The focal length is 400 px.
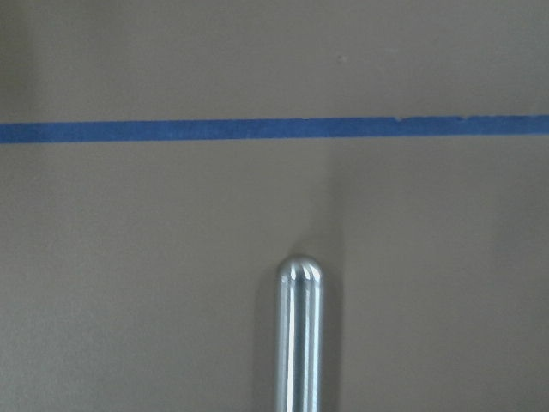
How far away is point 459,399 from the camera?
22.1 cm

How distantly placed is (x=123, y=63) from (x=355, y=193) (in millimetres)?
130

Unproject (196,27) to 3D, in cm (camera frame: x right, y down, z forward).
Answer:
(-3.7, -8.6, 18.9)

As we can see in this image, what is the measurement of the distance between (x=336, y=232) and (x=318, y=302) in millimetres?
37

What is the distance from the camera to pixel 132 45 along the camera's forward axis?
19.0 cm

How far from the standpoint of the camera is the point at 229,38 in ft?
0.625

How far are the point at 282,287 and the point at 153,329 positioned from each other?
0.074 m

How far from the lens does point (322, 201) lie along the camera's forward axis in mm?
203

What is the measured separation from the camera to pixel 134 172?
0.199 meters

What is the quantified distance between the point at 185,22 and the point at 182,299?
0.138m

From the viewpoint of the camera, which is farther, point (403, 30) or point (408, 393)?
point (408, 393)

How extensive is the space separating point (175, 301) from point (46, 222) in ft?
0.251

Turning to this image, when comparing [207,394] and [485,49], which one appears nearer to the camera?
[485,49]

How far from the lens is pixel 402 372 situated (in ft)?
0.716

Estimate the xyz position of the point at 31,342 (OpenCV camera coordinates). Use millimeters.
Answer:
(-131, 72, 213)

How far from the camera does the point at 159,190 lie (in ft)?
0.659

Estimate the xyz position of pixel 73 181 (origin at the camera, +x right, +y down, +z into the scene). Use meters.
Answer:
(-0.101, -0.013, 0.200)

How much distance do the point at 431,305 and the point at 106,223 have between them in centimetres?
17.5

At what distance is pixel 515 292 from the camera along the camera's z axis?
21.2cm

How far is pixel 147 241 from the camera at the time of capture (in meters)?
0.205
